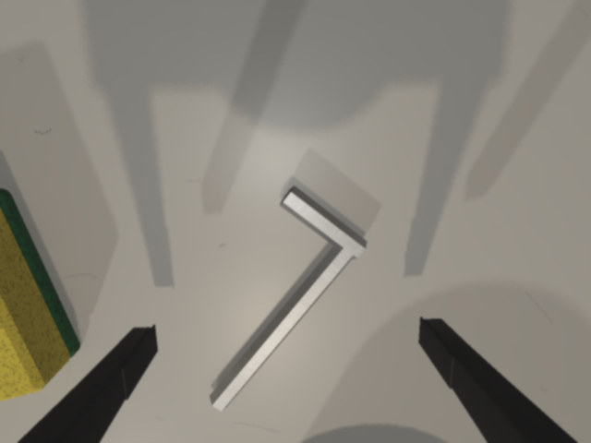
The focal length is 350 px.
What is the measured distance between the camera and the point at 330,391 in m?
0.15

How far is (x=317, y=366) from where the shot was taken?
14.3 cm

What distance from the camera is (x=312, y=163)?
0.406 ft

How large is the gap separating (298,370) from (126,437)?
0.08m

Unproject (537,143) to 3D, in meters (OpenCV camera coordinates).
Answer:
(0.087, -0.028, 0.126)

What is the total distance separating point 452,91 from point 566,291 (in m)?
0.09

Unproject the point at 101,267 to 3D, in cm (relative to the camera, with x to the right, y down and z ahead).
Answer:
(-7.1, 1.7, 12.9)

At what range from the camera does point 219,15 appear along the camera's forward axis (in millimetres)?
111

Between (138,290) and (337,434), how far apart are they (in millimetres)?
103

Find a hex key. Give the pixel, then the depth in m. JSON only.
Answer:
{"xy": [303, 295], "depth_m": 0.127}

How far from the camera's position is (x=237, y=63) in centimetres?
11.5

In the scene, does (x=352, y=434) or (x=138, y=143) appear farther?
(x=352, y=434)

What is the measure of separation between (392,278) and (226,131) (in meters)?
0.08

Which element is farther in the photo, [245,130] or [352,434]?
[352,434]

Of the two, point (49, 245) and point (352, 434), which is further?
point (352, 434)

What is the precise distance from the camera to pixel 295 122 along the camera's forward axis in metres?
0.12

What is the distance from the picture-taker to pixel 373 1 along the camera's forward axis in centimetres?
11.2

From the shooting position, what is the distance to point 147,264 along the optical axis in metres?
0.13
